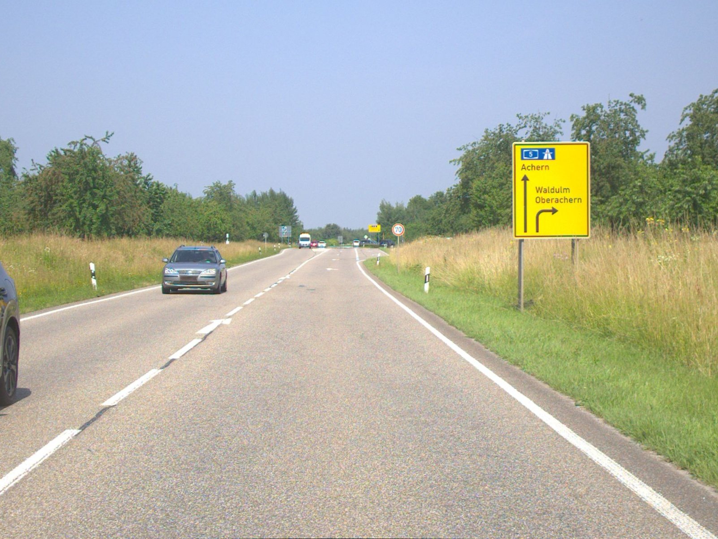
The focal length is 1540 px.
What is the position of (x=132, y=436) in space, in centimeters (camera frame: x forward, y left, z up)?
(1198, 177, -130)

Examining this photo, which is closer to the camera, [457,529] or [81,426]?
[457,529]

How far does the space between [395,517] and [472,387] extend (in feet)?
26.3

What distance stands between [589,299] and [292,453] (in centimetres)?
1667

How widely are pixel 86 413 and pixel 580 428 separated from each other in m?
4.29

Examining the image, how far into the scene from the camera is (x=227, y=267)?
46633 mm

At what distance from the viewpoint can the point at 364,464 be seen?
34.9 feet

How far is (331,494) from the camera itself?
9472 millimetres

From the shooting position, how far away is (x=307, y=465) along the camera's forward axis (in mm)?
10567

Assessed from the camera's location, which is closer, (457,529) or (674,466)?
(457,529)

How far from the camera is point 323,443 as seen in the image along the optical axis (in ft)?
38.6

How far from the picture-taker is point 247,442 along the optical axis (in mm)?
11822

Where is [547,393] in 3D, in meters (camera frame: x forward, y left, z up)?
(15.98, -1.96, -1.28)

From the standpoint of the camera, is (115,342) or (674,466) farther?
(115,342)

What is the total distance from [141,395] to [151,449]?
3.93 meters

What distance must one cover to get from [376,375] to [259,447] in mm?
6589

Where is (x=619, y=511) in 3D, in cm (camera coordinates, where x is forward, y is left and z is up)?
(899, -152, -140)

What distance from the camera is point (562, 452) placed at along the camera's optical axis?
37.3 feet

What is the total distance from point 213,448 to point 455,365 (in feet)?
27.9

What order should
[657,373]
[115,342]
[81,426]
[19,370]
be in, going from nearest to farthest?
[81,426] → [19,370] → [657,373] → [115,342]

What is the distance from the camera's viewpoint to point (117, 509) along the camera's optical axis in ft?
28.9

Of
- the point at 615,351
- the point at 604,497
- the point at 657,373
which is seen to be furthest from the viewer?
the point at 615,351

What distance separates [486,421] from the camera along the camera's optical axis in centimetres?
1342
